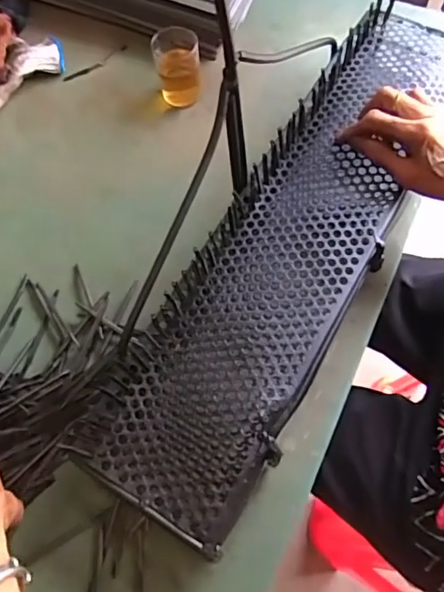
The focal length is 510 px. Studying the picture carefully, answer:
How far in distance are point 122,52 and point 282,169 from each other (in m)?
0.367

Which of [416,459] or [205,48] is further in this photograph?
[205,48]

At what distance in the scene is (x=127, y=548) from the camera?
47.0 centimetres

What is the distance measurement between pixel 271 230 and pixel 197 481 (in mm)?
235

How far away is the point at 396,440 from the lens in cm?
55.0

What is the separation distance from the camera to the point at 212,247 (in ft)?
1.609

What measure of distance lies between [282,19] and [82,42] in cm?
30.4

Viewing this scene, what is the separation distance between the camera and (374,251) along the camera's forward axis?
1.574 feet

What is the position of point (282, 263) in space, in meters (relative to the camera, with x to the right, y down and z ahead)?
(0.057, -0.032, 0.477)

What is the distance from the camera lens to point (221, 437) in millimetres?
428

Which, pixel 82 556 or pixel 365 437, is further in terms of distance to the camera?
pixel 365 437

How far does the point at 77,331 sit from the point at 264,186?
25.2 centimetres

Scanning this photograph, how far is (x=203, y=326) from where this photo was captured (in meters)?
0.468

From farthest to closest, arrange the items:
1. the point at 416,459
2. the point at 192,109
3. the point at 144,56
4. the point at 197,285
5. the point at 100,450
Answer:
the point at 144,56 > the point at 192,109 > the point at 416,459 > the point at 197,285 > the point at 100,450

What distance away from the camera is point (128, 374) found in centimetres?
45.2

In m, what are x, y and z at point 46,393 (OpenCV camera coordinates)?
(-0.174, 0.096, 0.510)

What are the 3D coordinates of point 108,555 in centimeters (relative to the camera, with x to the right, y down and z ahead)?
(-10.2, 23.2, 46.9)

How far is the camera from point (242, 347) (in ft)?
1.505

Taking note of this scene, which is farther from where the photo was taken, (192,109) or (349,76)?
(192,109)

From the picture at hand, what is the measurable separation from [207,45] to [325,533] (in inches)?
33.71

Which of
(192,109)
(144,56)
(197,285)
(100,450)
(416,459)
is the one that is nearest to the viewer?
(100,450)

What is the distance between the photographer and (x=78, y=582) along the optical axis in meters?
0.461

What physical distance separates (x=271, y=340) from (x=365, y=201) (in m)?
0.169
